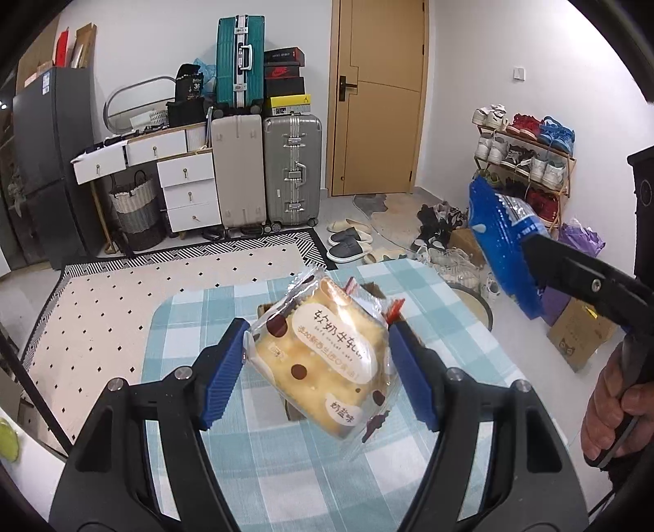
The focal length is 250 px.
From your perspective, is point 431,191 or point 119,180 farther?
point 431,191

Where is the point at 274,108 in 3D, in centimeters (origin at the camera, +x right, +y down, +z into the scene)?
(-34.2, -110.0, 161.1)

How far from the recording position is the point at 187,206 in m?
1.71

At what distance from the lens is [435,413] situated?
6.1 cm

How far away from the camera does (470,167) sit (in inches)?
84.74

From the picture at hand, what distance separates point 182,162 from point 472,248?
2.20m

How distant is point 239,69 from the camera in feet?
4.37

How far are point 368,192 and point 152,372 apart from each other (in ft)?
9.17

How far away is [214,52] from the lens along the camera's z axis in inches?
55.55

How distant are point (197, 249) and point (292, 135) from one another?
1.13 m

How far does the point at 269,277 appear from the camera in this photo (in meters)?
1.58

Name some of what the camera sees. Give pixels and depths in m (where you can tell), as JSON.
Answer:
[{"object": "door", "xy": [380, 94], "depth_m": 2.230}, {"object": "dotted rug", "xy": [122, 310], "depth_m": 1.219}, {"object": "shoe rack", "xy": [527, 160]}, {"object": "clear-wrapped yellow cracker snack pack", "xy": [323, 360]}, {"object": "blue checked tablecloth", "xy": [311, 483]}]

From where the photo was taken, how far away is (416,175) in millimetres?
2958

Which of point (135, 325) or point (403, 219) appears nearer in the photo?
point (135, 325)

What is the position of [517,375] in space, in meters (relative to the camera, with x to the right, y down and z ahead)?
(0.482, 0.290, 0.422)

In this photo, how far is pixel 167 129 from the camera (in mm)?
1389

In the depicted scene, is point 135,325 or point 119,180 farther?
point 119,180

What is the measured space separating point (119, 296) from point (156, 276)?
1.083ft
